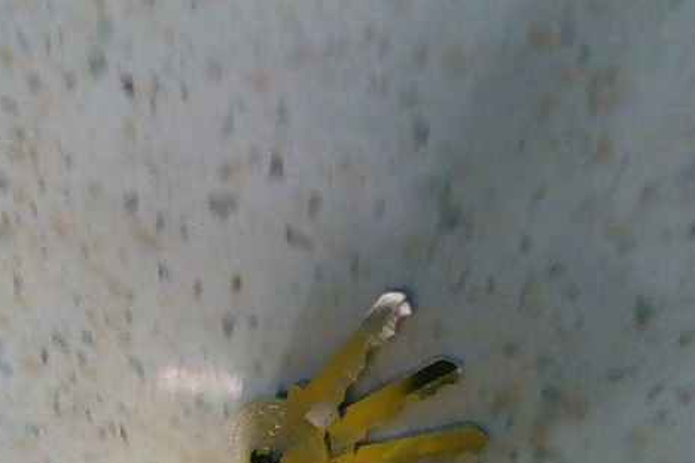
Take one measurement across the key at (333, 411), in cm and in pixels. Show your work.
Actual span ≈ 3.7 cm
Opposite edges: (239, 449), (454, 363)
Span in pixels = sqrt((454 - 239)^2 + (449 - 363)^2) = 232 px
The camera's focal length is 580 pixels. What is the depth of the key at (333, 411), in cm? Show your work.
Distance = focal length * actual span / span in pixels = 580 * 3.7 / 232 = 9.2 cm
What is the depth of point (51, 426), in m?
0.108
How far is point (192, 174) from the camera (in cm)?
8.3
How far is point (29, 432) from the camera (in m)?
0.110
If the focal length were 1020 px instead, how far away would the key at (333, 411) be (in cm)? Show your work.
Distance = focal length * actual span / span in pixels = 1020 * 3.7 / 232 = 16.3 cm
